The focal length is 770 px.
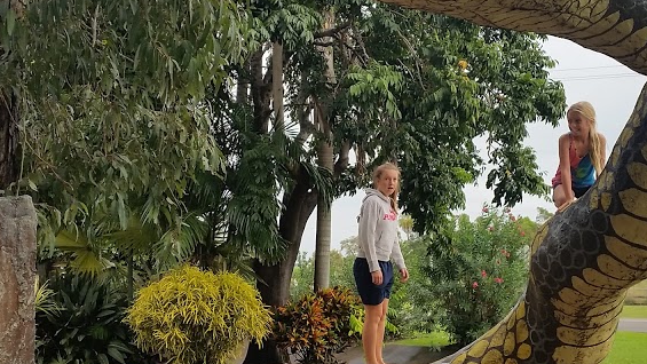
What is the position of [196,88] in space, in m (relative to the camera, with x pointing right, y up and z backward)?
(-0.77, 0.57, -4.71)

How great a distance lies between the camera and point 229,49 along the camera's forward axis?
4.96m

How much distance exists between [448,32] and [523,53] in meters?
1.78

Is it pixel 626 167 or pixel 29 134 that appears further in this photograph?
pixel 29 134

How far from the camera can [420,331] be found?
43.4ft

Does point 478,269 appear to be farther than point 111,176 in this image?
Yes

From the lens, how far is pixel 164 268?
8.99 m

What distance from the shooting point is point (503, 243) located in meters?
11.4

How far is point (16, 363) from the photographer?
3.07m

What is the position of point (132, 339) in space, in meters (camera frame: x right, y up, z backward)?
(-2.28, -1.88, -9.41)

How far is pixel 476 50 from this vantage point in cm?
997

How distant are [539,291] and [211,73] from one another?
252cm

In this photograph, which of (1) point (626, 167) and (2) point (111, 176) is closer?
(1) point (626, 167)

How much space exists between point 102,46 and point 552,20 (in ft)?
12.1

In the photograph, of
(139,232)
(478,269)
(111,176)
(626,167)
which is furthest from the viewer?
(478,269)

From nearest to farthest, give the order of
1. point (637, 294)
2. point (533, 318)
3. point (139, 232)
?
point (533, 318), point (139, 232), point (637, 294)

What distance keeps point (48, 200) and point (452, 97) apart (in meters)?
4.77

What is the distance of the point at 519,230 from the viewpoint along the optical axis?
11.8 meters

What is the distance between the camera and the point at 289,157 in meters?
10.4

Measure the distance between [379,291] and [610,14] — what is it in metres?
3.10

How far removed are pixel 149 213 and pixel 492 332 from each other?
381cm

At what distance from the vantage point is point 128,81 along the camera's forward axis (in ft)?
18.2

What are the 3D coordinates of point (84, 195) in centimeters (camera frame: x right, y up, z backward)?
(-166, -9, -543)
